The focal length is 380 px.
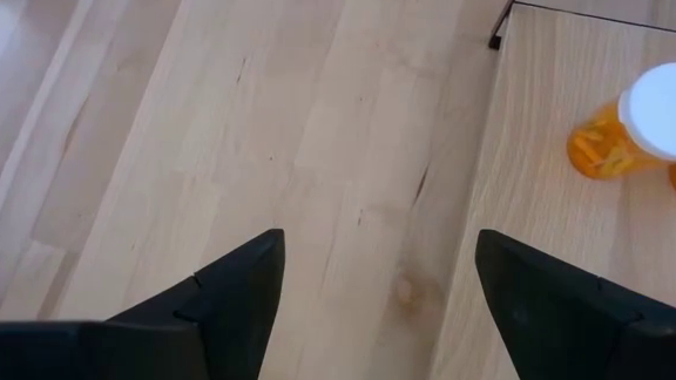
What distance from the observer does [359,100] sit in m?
0.301

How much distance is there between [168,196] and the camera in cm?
30.2

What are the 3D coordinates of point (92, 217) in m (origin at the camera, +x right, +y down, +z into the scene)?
(-0.196, 0.022, 0.305)

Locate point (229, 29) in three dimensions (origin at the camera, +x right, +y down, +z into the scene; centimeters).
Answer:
(-9.3, -13.7, 32.4)

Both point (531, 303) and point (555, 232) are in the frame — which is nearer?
point (531, 303)

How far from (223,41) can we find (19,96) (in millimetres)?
185

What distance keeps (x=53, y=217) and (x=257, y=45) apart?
0.217m

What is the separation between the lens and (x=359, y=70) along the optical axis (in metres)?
0.306

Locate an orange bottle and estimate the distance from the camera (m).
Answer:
(651,123), 0.167 m

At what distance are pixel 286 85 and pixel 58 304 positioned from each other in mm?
246

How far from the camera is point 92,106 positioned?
1.060ft

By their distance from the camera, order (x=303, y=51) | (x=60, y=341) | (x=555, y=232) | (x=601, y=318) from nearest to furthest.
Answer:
(x=60, y=341) → (x=601, y=318) → (x=555, y=232) → (x=303, y=51)

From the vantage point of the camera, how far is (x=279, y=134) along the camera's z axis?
0.303 m

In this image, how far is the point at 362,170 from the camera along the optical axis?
0.291 m

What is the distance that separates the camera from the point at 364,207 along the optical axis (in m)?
0.286

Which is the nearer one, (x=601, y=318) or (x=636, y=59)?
(x=601, y=318)

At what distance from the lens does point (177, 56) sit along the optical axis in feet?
1.062

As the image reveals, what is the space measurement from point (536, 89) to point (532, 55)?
0.079 feet
